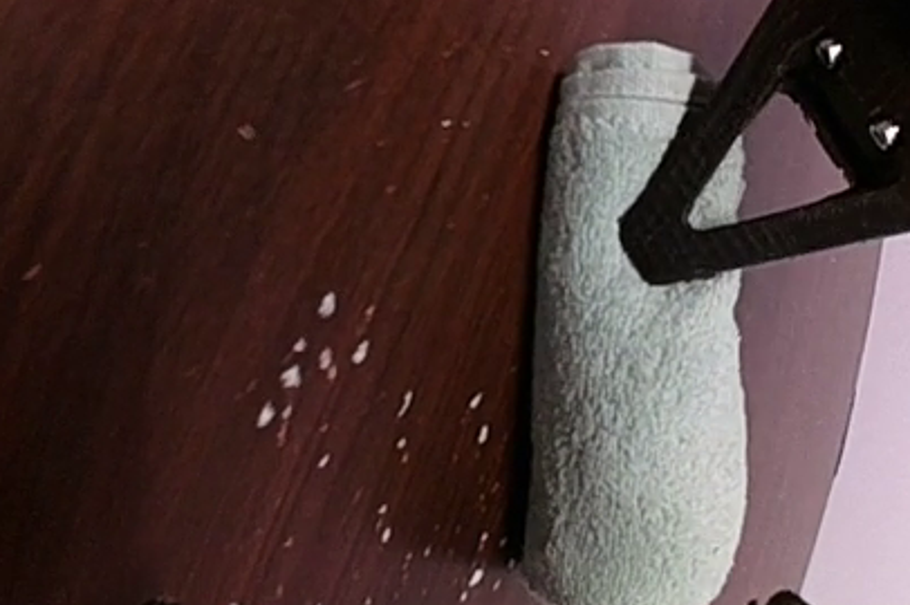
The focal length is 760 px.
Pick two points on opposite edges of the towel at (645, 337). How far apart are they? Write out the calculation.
Real span ≈ 4.9 cm
Edge pixels: (534, 332), (738, 342)
Span in pixels = √((738 - 534)² + (342 - 332)²) = 204 px
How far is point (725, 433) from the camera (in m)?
0.166
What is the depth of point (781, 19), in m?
0.149
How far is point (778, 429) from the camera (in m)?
0.402
